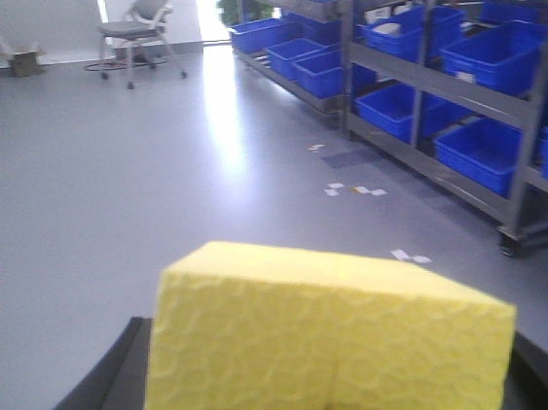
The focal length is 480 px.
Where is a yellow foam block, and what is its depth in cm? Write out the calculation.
Pixel: (325, 364)
Edge pixels: (150, 351), (503, 383)
Apparent span = √((503 - 150)² + (383 - 351)²) = 354 px
Physical span ≈ 5.7 cm
Depth = focal length · physical span / apparent span = 480 · 5.7 / 354 = 7.7 cm
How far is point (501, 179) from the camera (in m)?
1.89
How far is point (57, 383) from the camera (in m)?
1.39
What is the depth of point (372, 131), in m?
2.62
